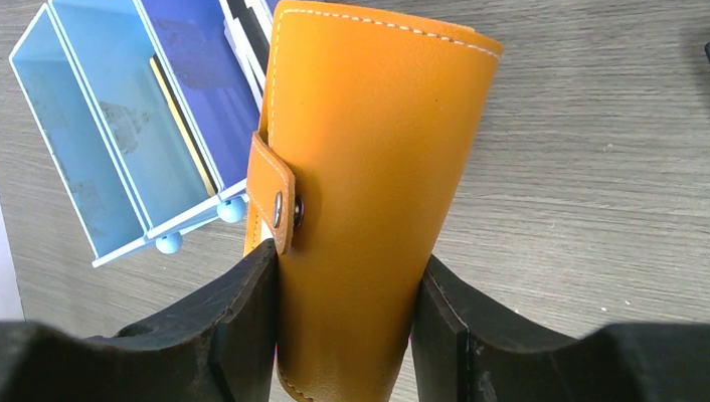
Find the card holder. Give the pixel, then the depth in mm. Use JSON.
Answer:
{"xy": [368, 161], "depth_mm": 99}

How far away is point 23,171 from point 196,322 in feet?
1.743

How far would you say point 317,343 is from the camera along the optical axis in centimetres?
11.6

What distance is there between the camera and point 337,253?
0.351 feet

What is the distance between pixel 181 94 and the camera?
9.33 inches

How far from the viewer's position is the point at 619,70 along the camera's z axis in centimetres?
20.2

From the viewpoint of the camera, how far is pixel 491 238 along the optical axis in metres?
0.249

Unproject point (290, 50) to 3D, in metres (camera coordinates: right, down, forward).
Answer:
(-0.016, -0.036, 0.104)

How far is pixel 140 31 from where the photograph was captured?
1.053ft

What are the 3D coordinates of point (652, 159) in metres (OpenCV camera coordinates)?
(0.140, -0.020, 0.204)

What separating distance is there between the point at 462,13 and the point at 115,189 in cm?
28.0

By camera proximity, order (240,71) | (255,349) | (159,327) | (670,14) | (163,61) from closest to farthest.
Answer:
1. (159,327)
2. (255,349)
3. (670,14)
4. (163,61)
5. (240,71)

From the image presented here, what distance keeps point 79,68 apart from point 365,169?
265mm

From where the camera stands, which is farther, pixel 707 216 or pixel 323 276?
pixel 707 216

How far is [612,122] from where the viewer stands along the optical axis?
20.8cm

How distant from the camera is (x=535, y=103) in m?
0.223

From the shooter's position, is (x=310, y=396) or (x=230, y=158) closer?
(x=310, y=396)

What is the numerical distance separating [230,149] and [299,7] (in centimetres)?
15.9
